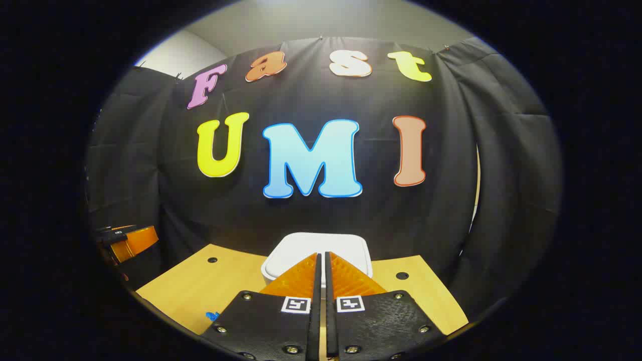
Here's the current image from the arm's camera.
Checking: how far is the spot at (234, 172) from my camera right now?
58.3 centimetres
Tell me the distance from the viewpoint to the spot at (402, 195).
54.6 centimetres
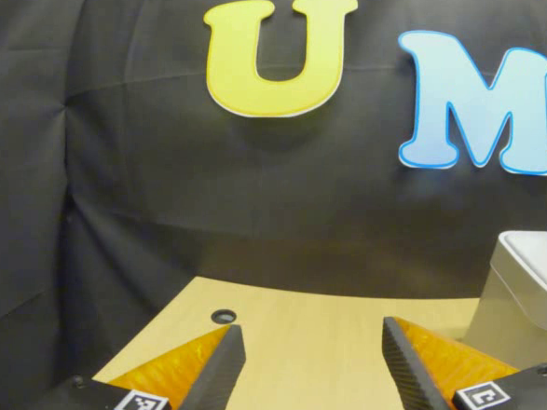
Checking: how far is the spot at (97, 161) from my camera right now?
71.8 centimetres
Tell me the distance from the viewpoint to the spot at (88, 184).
73.9 centimetres
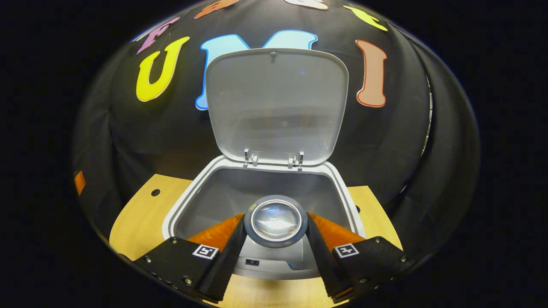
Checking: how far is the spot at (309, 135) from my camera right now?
18.8 centimetres
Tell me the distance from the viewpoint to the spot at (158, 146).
42.8 centimetres
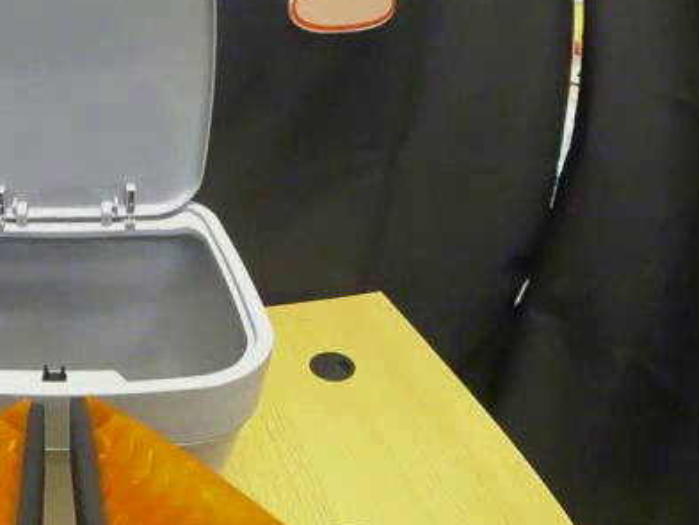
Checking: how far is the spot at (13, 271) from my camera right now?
34.9 centimetres
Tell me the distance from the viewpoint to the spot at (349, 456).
54.9 centimetres
